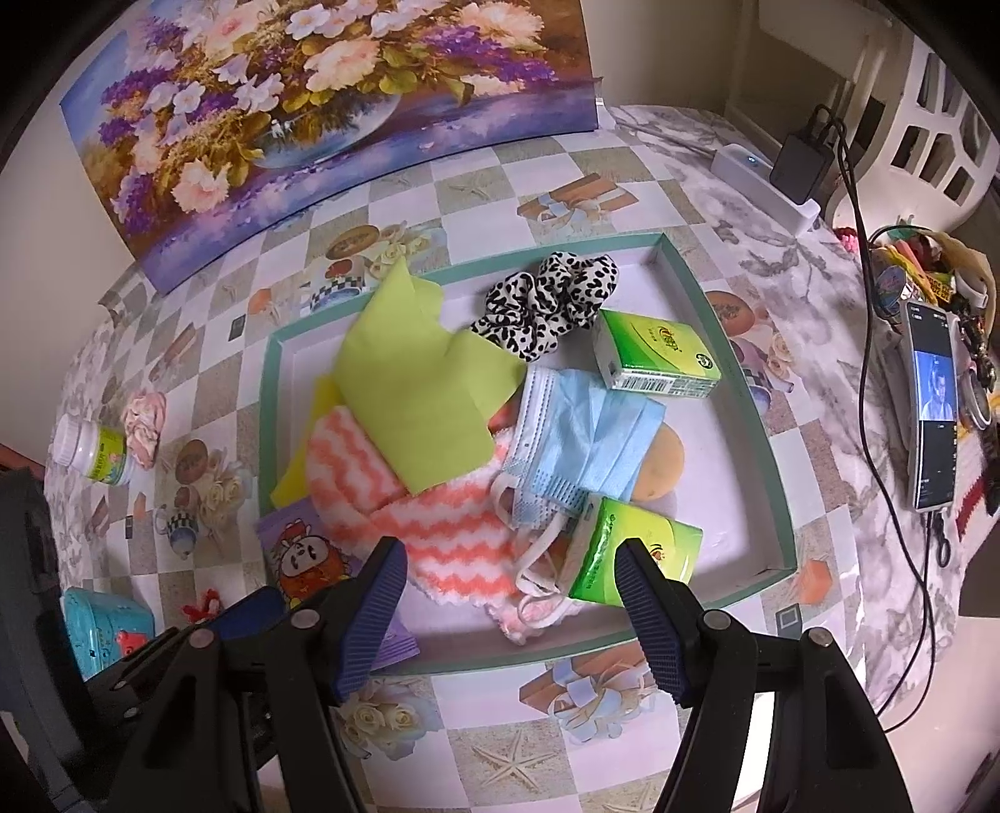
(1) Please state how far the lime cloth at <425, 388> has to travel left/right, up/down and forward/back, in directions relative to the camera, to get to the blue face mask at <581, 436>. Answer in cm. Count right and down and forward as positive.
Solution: [+7.6, +2.4, -0.9]
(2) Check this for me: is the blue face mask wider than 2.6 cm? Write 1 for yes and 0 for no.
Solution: 1
